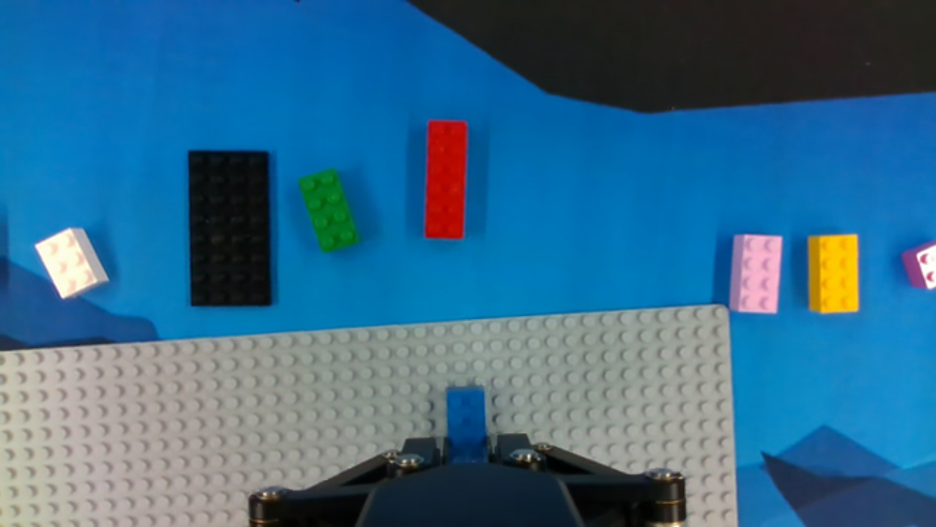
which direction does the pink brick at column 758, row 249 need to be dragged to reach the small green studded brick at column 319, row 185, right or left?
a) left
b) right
a)
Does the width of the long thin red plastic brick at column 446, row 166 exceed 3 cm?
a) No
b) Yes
a)
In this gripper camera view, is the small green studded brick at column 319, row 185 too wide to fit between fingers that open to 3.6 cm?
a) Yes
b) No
b)
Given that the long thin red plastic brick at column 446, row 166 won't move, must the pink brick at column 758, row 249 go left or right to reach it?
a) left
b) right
a)
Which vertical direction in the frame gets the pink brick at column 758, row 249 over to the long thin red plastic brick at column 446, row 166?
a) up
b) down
a)
